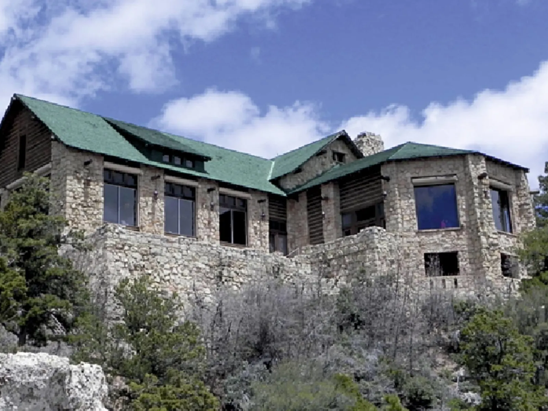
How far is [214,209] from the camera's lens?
114 ft

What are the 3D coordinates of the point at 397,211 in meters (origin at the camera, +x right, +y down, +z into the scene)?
(5.03, 0.24, 33.66)

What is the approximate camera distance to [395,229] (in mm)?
33443

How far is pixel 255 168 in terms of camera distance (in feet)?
129

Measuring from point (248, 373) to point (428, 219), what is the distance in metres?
15.2

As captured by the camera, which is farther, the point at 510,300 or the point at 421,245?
the point at 421,245

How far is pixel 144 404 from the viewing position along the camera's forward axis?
677 inches

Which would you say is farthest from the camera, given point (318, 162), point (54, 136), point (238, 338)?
point (318, 162)

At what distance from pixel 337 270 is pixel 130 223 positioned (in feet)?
27.4

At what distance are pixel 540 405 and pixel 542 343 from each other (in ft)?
13.8

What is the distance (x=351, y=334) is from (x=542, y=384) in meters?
5.79

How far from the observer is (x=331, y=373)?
2101 cm

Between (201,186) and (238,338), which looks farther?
(201,186)

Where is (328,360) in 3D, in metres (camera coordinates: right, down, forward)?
(1.44, 4.11, 21.85)

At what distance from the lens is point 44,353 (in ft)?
49.3

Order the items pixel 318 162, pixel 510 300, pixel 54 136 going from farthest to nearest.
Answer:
pixel 318 162, pixel 54 136, pixel 510 300

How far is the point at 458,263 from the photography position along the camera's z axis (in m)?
32.8

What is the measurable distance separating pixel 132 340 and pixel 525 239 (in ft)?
63.1

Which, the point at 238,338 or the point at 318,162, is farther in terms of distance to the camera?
the point at 318,162

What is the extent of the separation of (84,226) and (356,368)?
12.9 m

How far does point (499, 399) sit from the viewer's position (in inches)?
786

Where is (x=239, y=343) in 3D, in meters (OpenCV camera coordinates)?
(-0.95, 3.76, 22.41)

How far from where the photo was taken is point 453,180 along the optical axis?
111 feet
